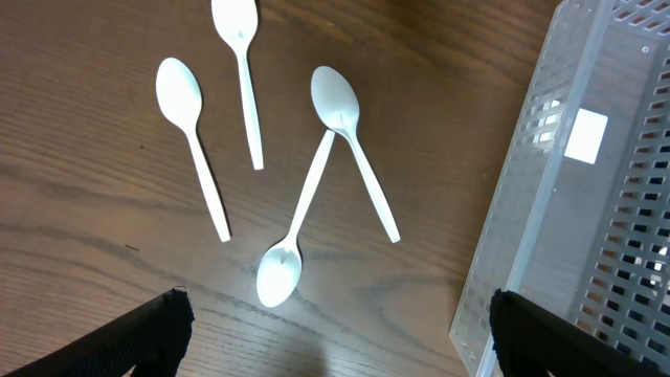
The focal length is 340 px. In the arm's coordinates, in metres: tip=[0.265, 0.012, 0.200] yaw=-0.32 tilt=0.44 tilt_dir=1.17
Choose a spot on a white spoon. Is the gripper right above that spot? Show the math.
White spoon: at (178, 89)
Spot straight below the gripper: (326, 221)
Gap right in the image ≈ -0.130 m
Gap up in the image ≈ 0.115 m
Image right, in the arm's axes = (cos(yaw), sin(yaw)) = (cos(-0.32), sin(-0.32)) = (0.949, -0.315)
Image up, in the arm's axes = (-sin(yaw), cos(yaw)) = (0.315, 0.949)
Move = gap right · image right + gap up · image up = -0.130 · (0.949, -0.315) + 0.115 · (0.315, 0.949) = (-0.087, 0.150) m
Goal = tip + move = (0.265, 0.012) + (-0.087, 0.150) = (0.178, 0.162) m
Distance to move = √((-0.087)² + 0.150²) = 0.173 m
Lined up (within 0.02 m)? 0.173 ≥ 0.02, so no
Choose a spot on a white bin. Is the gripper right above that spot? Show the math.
White bin: at (573, 246)
Spot straight below the gripper: (326, 221)
Gap right in the image ≈ 0.227 m
Gap up in the image ≈ -0.021 m
Image right, in the arm's axes = (cos(yaw), sin(yaw)) = (cos(-0.32), sin(-0.32)) = (0.949, -0.315)
Image up, in the arm's axes = (-sin(yaw), cos(yaw)) = (0.315, 0.949)
Move = gap right · image right + gap up · image up = 0.227 · (0.949, -0.315) + (-0.021) · (0.315, 0.949) = (0.209, -0.091) m
Goal = tip + move = (0.265, 0.012) + (0.209, -0.091) = (0.474, -0.079) m
Distance to move = √(0.209² + (-0.091)²) = 0.228 m
Lined up (within 0.02 m)? 0.228 ≥ 0.02, so no
